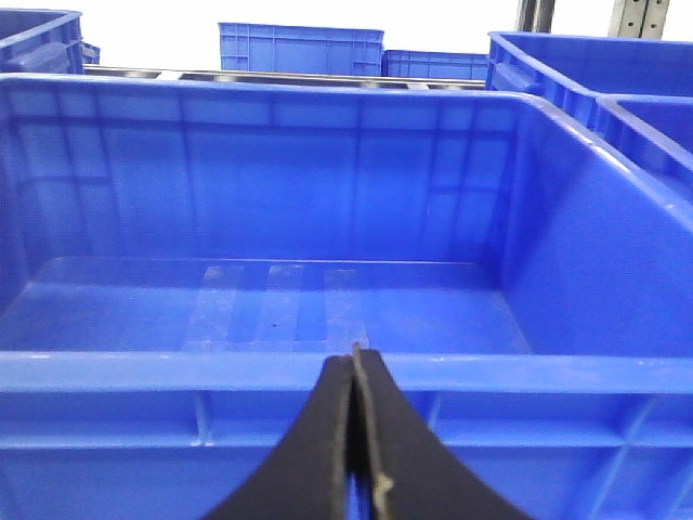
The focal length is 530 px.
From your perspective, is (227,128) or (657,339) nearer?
(657,339)

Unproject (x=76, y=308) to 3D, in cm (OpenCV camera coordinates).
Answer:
(-21.2, 4.8, 42.6)

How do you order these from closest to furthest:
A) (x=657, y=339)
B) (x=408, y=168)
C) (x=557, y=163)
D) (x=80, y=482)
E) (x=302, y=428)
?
(x=302, y=428) < (x=80, y=482) < (x=657, y=339) < (x=557, y=163) < (x=408, y=168)

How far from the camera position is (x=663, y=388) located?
0.498 ft

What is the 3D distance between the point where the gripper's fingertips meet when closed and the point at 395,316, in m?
0.320

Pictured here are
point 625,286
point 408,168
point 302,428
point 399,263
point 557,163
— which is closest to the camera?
point 302,428

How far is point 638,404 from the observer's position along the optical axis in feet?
0.529

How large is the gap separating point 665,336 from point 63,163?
433mm

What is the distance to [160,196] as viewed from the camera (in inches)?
17.80

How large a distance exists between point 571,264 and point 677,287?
99 mm

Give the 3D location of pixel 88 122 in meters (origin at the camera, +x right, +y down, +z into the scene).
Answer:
(-0.198, -0.097, 0.419)

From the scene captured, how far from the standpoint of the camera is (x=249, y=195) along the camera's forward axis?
455 mm

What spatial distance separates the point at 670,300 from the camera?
253mm

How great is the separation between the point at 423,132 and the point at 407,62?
1416 mm

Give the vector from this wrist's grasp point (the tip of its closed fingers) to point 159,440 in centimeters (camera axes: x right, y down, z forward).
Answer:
(-5.8, 2.5, 4.3)

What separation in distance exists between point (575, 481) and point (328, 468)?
0.152 meters

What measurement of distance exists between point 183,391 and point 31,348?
300 mm

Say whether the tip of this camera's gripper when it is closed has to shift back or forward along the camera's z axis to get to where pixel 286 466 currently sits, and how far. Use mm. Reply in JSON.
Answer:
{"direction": "back", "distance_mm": 43}

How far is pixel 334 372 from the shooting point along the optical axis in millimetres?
102

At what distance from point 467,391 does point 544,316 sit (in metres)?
0.258

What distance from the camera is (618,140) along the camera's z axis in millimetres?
389

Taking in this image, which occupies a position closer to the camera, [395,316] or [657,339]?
[657,339]

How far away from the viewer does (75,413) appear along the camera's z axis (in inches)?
6.08

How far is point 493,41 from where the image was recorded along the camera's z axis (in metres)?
0.694

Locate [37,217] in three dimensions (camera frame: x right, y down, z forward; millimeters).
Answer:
(-255, -25, 449)

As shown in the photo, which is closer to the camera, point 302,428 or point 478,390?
point 302,428

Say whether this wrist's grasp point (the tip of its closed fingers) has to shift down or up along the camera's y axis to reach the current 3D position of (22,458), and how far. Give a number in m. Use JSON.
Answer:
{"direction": "down", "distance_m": 0.033}
